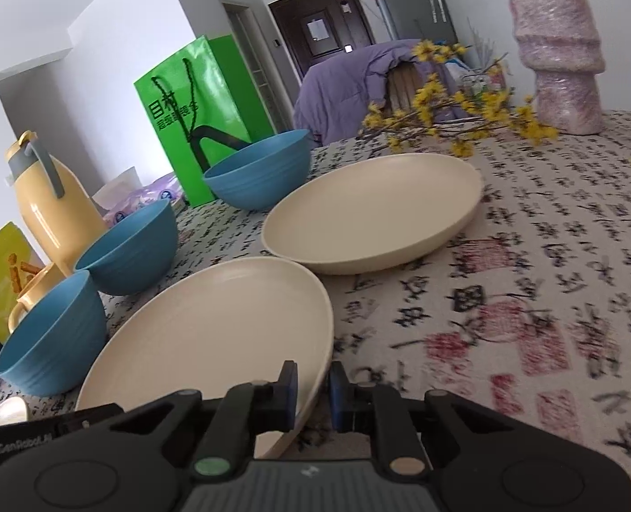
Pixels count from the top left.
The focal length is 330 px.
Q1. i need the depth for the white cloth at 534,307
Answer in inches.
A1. 6.3 inches

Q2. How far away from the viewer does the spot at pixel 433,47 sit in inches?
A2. 12.7 inches

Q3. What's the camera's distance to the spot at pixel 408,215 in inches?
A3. 11.5 inches

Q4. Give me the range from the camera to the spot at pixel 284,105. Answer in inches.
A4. 156.2 inches

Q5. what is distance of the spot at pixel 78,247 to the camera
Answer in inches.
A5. 20.1 inches

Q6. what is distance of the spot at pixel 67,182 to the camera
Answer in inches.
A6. 19.1 inches

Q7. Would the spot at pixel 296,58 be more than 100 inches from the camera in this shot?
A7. Yep

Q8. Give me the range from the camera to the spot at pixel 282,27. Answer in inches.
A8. 157.4 inches

